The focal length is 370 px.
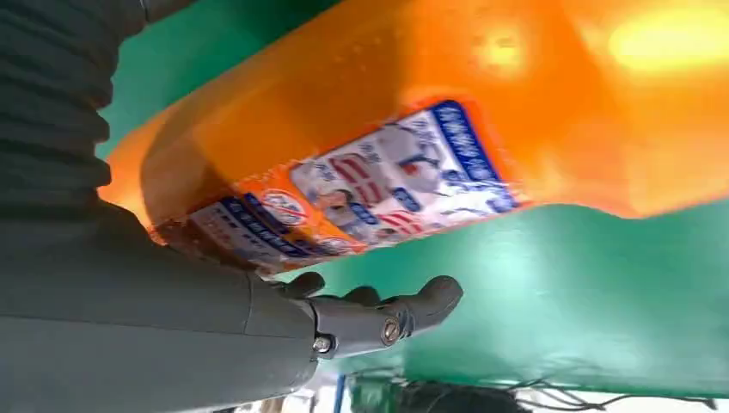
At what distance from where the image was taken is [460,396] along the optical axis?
29.83 inches

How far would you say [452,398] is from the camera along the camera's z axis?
761 mm

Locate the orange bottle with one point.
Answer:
[413, 113]
